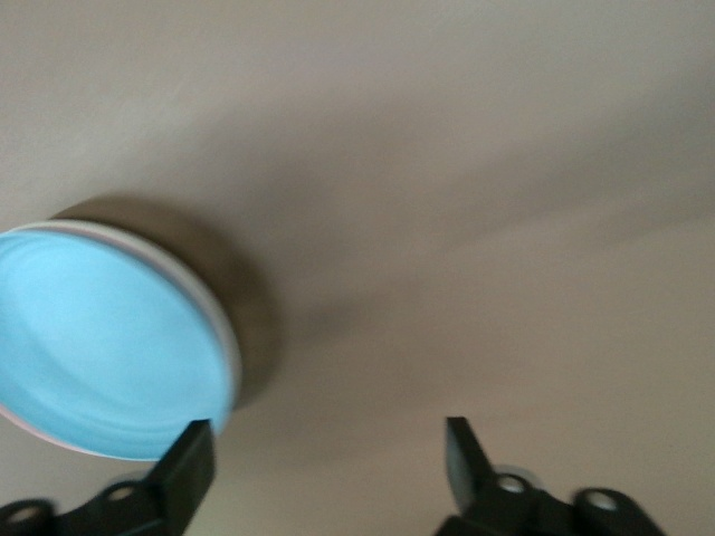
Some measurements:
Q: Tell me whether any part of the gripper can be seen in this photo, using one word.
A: Yes
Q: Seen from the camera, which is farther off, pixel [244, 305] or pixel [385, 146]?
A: pixel [244, 305]
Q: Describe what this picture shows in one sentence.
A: A round object with a light blue face and a pale rim sits at the left on a plain beige surface, with two black gripper fingers at the bottom and soft shadows across the surface.
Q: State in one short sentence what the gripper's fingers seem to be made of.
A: They seem to be made of black plastic or metal, with metal screws.
